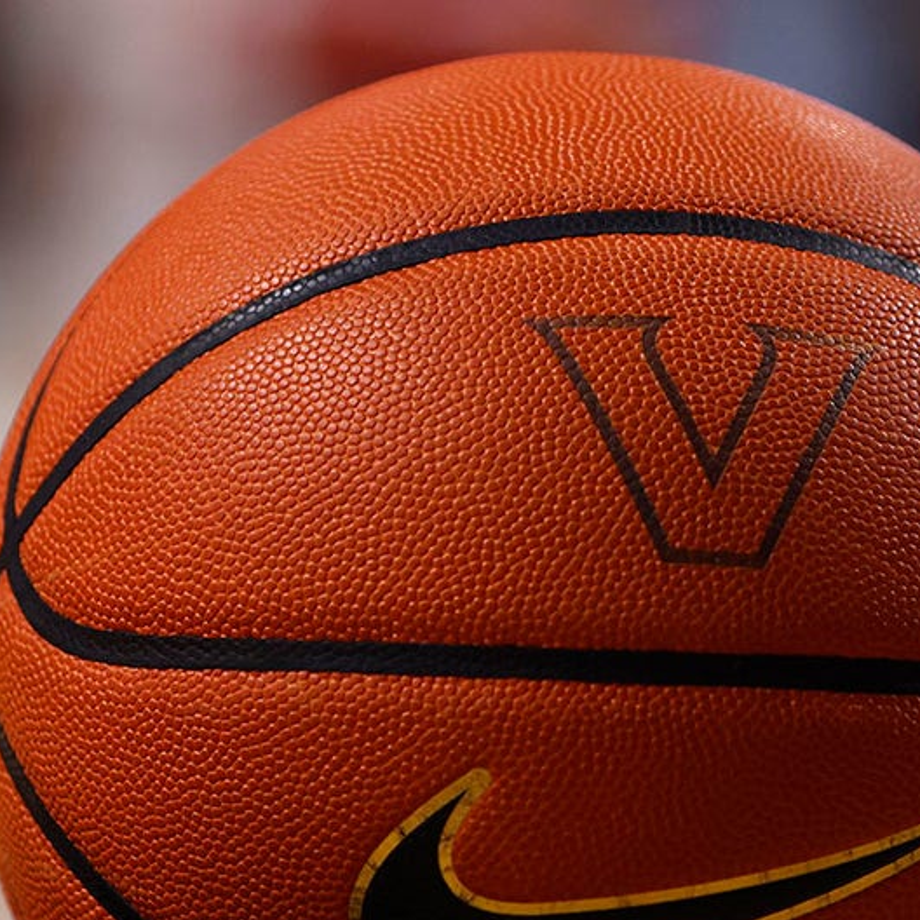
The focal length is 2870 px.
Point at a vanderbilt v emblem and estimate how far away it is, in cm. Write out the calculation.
Pixel: (692, 459)
Opposite edges: (530, 324), (811, 467)
Apparent size = √((811 - 530)² + (467 - 324)²) = 315 px
Real size ≈ 6.0 cm
Distance from the camera = focal length × real size / apparent size = 2870 × 6.0 / 315 = 54.7 cm
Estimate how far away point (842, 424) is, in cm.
55.8
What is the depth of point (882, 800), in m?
0.555
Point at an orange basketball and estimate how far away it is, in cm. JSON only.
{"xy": [574, 624], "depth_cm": 54.5}
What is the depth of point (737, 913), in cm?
55.2
